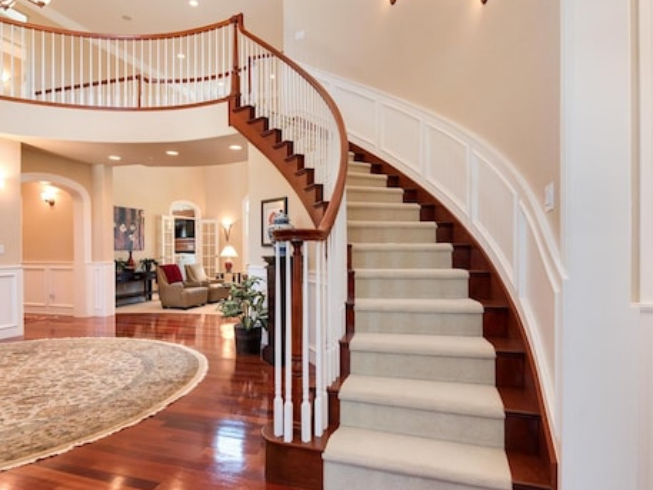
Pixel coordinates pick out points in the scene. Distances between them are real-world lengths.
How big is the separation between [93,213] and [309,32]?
4802 mm

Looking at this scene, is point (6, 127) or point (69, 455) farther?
point (6, 127)

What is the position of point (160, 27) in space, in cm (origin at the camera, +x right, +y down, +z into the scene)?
(-329, -430, 752)

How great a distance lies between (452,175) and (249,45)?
9.87 ft

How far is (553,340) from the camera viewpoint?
1.64 metres

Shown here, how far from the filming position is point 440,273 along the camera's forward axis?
266 centimetres

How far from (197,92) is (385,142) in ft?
12.3

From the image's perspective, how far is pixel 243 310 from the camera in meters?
4.38

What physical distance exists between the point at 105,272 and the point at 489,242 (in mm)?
6504

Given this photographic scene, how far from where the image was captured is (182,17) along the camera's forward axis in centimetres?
717

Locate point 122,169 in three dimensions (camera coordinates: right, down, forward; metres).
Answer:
(-4.81, -1.78, 8.91)

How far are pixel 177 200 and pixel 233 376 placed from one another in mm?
8371

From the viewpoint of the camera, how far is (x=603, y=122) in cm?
141

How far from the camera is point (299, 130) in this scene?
4.03 meters

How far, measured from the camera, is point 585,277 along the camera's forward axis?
1418mm

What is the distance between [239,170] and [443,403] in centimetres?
1052

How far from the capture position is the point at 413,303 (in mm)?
2412

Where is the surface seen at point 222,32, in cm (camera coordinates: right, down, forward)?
(-154, -314, 562)

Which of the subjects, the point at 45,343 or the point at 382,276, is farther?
the point at 45,343

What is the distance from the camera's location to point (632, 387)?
4.55 feet

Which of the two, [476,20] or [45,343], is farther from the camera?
[45,343]

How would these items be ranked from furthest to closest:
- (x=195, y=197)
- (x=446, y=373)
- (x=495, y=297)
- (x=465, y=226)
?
(x=195, y=197), (x=465, y=226), (x=495, y=297), (x=446, y=373)

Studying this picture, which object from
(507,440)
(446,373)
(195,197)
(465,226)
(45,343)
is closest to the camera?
(507,440)
